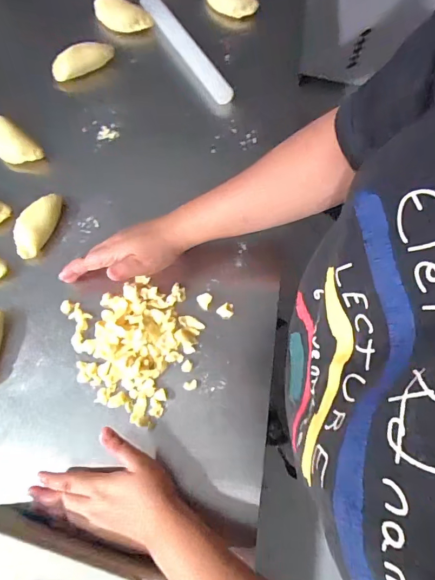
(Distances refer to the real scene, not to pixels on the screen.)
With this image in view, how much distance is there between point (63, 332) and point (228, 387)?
0.210m

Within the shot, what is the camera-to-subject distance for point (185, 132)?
66.3cm

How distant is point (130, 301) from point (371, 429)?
1.133 feet

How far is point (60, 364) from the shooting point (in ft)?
1.543

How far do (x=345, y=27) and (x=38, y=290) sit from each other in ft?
4.494

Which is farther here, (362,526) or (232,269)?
(232,269)

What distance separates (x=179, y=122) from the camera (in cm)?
65.5

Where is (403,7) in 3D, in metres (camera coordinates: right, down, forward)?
(0.586, -0.891, 1.315)

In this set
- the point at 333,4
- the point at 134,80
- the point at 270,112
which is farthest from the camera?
the point at 270,112

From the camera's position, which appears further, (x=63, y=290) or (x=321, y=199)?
(x=63, y=290)

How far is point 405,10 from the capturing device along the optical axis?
1325 millimetres

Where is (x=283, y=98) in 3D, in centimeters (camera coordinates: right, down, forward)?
(24.4, -71.2, 153.0)

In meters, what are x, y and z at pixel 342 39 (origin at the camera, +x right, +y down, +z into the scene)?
(0.417, -0.841, 1.391)

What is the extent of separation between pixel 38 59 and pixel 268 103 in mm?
922

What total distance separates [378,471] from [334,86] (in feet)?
5.443

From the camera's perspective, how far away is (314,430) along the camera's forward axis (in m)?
0.229

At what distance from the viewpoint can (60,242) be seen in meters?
0.522

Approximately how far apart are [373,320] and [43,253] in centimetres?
43.1

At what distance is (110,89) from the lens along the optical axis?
0.611 metres

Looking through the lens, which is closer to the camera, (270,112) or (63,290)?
(63,290)

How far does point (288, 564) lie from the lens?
0.623 metres

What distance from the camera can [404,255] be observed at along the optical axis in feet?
0.630

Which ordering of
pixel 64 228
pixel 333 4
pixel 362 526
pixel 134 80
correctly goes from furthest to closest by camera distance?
pixel 333 4 → pixel 134 80 → pixel 64 228 → pixel 362 526
